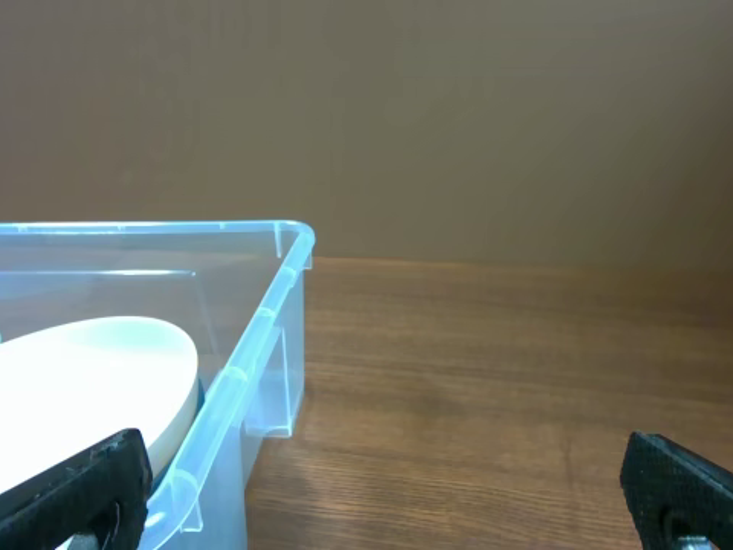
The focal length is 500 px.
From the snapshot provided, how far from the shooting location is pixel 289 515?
304mm

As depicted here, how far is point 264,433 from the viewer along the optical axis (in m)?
0.362

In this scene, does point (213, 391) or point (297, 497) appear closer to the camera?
point (213, 391)

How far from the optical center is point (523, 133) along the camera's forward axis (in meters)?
0.544

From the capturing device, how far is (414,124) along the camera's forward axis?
562 mm

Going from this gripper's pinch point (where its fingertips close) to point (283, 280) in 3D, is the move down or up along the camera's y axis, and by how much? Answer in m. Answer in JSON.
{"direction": "up", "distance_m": 0.031}

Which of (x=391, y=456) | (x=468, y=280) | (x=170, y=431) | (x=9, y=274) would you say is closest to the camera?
(x=170, y=431)

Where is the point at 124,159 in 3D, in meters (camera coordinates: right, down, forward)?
(-0.308, -0.147, 0.650)

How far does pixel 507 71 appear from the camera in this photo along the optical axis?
518 millimetres

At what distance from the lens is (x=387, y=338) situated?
477 millimetres

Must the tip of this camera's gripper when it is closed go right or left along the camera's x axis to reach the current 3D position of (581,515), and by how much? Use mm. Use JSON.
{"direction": "right", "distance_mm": 124}

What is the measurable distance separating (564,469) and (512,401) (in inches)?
2.86

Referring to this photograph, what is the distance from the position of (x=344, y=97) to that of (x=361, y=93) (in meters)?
0.020

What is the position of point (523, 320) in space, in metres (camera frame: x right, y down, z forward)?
(0.160, 0.046, 0.495)

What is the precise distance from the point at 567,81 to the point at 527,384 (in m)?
0.325

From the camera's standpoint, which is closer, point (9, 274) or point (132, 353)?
point (132, 353)

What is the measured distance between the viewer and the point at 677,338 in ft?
1.488

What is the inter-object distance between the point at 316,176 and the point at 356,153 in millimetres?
59

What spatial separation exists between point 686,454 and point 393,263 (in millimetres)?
557

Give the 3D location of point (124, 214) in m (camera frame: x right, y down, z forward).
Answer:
(-0.325, -0.082, 0.688)

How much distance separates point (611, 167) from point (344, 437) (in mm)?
420

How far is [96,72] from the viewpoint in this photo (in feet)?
1.979

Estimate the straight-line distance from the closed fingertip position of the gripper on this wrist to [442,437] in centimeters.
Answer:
27.8

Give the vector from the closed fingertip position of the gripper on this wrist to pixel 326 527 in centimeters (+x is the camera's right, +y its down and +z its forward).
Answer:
(-3.0, 11.5, 20.0)

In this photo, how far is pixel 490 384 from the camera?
16.01 inches

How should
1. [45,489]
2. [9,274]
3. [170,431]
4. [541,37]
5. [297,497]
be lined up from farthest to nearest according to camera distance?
[541,37] > [9,274] > [297,497] > [170,431] > [45,489]

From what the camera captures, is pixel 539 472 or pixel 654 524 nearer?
pixel 654 524
